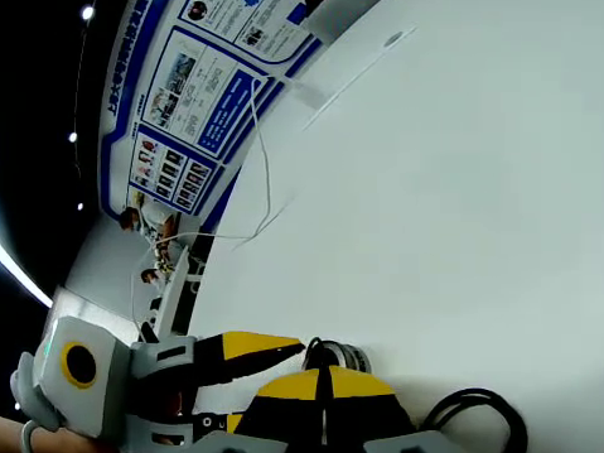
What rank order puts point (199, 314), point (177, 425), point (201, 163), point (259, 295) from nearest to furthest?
point (177, 425)
point (259, 295)
point (199, 314)
point (201, 163)

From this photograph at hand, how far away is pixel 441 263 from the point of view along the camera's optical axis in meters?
0.124

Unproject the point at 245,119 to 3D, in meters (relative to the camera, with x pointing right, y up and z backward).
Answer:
(-0.548, 1.016, -2.353)

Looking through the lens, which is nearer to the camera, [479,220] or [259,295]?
[479,220]

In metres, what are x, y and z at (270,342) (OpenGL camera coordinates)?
(-0.019, -0.067, -0.144)

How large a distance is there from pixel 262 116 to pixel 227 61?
63.9 cm

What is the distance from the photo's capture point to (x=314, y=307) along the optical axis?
0.664 feet

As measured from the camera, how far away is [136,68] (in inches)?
73.53

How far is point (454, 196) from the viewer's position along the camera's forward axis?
0.135 meters

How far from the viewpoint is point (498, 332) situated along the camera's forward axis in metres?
0.081

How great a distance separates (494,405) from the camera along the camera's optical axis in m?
0.063

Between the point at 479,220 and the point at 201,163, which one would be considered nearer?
the point at 479,220

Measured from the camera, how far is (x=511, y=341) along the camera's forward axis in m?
0.074

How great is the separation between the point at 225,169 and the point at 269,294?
9.213 ft

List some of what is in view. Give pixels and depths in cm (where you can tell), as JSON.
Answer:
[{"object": "metal wheel", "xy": [328, 356], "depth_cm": 13.6}, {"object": "loose ring", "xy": [482, 429]}]

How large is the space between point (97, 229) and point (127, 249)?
0.717m

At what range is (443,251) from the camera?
126mm

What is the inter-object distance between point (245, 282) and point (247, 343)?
23.0 centimetres
